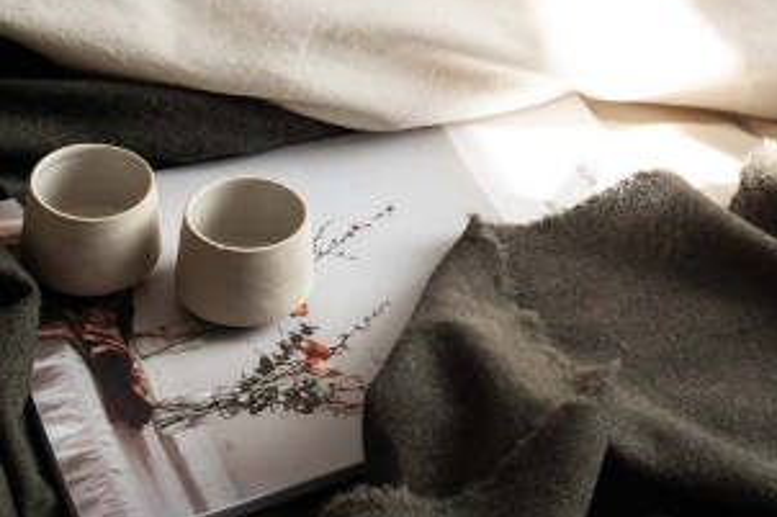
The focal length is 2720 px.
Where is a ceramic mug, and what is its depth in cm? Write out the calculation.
Pixel: (91, 219)
Edge pixels: (81, 294), (101, 145)
Apparent size = sqrt((101 - 81)**2 + (294 - 145)**2) = 150 px
True size ~ 7.4 cm
Depth = focal length * true size / apparent size = 2720 * 7.4 / 150 = 134.2 cm
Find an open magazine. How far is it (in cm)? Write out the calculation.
Pixel: (302, 371)
Edge pixels: (70, 495), (575, 99)
Apparent size = sqrt((575 - 70)**2 + (495 - 99)**2) = 642 px
True size ~ 31.6 cm
Depth = focal length * true size / apparent size = 2720 * 31.6 / 642 = 133.9 cm
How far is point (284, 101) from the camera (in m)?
1.483
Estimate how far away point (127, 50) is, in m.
1.449
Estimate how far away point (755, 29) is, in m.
1.605
